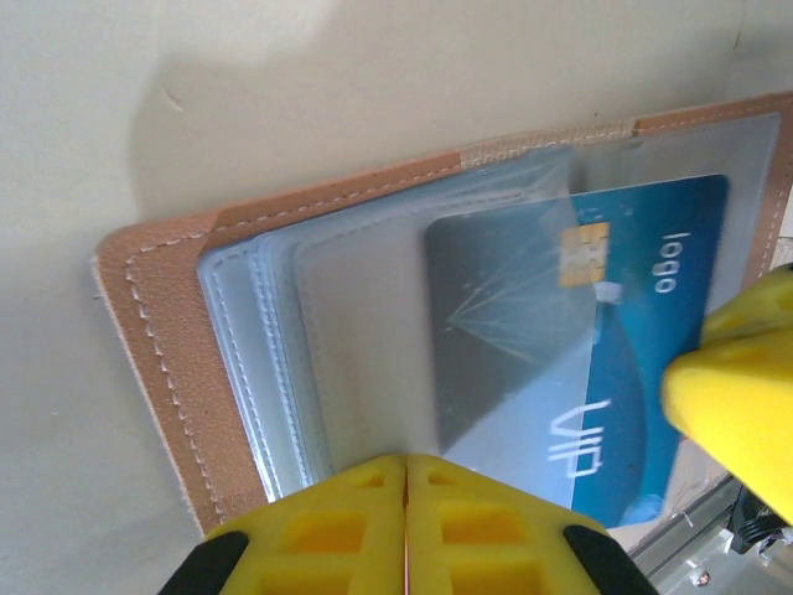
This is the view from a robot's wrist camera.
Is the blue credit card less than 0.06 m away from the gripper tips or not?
Yes.
